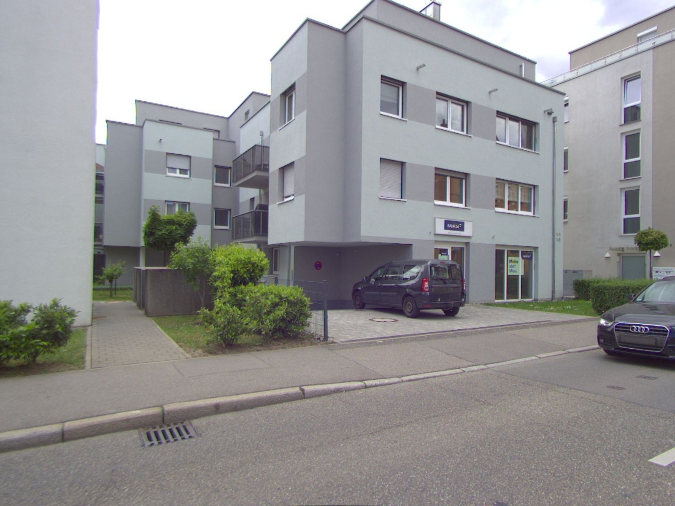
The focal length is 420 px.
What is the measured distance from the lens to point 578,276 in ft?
60.8

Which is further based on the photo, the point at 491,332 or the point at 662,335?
the point at 491,332

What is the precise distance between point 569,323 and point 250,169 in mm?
13557

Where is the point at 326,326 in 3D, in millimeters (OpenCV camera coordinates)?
(-258, 1658, 9697)

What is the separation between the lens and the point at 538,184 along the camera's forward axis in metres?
18.9

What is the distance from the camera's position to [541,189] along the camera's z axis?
746 inches

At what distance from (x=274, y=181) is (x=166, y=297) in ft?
20.8

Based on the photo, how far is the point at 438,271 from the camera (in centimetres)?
1281

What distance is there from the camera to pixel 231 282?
1041 centimetres

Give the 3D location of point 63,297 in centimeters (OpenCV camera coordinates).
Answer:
(-632, 97, 955)

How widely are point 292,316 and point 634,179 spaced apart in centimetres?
2089

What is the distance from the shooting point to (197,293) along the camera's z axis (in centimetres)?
1193

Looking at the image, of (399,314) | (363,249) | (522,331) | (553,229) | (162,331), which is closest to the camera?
(162,331)

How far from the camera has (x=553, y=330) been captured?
981cm

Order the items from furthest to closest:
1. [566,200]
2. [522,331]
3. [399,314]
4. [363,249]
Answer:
[566,200]
[363,249]
[399,314]
[522,331]

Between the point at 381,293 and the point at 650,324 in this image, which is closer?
the point at 650,324

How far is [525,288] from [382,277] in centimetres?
931

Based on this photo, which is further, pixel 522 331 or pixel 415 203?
pixel 415 203

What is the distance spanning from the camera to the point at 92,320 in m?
10.4

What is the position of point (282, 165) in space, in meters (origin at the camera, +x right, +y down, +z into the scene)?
(-2.07, -3.17, 15.75)

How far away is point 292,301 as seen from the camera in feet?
25.9

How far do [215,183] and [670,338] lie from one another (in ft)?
83.9

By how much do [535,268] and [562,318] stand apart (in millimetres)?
7900
